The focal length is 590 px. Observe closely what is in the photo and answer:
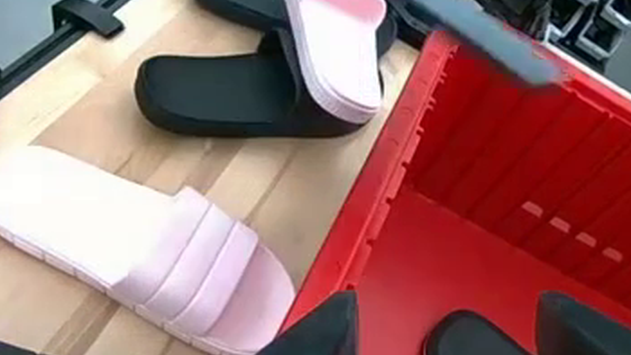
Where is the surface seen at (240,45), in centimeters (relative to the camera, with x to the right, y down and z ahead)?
(-7.7, -14.0, 64.9)

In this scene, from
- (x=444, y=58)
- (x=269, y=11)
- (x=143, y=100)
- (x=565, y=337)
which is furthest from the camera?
(x=269, y=11)

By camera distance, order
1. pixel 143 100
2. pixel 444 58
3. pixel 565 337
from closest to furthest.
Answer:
pixel 565 337
pixel 444 58
pixel 143 100

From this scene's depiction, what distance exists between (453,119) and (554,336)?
1.493 ft

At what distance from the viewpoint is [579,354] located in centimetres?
8.0

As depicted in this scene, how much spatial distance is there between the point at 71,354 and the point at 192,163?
193 mm

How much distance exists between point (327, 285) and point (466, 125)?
0.301 metres

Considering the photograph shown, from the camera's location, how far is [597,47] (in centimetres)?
213.3

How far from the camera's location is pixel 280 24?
647 millimetres

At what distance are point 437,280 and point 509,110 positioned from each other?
0.172m

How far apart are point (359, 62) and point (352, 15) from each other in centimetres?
6.6

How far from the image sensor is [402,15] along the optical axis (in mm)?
724

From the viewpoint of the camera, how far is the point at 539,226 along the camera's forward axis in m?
0.565

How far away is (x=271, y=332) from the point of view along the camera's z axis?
444mm

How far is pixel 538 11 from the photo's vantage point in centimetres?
63.3

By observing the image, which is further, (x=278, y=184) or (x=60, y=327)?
(x=278, y=184)

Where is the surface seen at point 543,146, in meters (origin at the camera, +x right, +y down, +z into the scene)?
(0.208, -0.028, 0.509)

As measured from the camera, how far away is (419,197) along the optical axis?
23.58 inches

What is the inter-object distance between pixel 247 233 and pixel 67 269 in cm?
13.0

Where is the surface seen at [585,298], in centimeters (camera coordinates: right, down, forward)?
(28.6, 12.8, 57.9)

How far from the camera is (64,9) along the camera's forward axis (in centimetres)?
59.4

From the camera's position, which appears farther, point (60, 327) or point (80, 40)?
point (80, 40)

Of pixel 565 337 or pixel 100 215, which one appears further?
pixel 100 215
